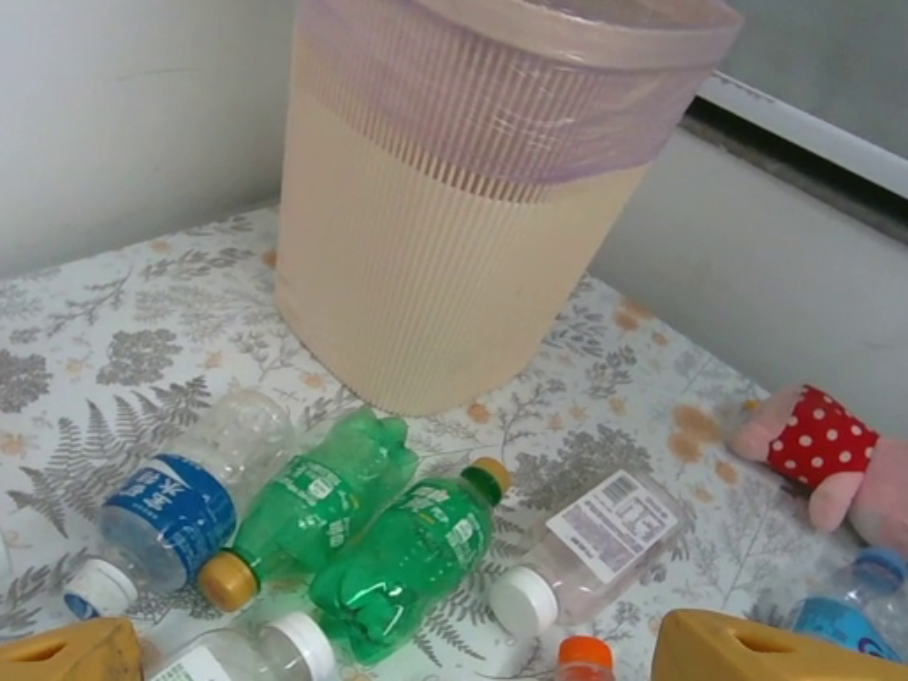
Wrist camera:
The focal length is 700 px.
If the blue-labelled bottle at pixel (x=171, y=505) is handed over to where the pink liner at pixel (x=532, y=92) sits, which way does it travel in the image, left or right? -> Right.
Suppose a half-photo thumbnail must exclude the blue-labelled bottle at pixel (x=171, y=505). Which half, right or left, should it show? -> Right.
